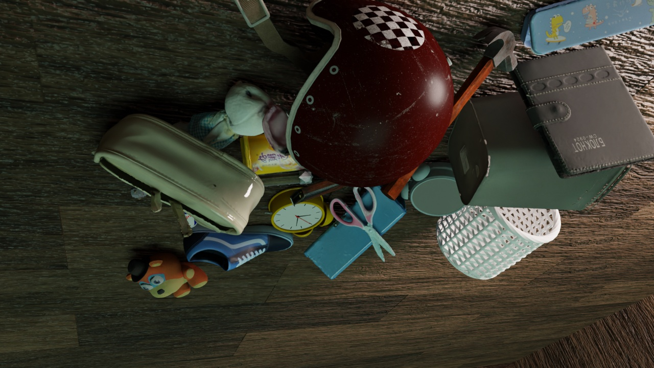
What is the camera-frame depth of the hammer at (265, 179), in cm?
81.3
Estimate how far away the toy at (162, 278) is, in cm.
103.5
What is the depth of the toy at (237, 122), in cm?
69.4
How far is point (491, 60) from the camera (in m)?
0.676
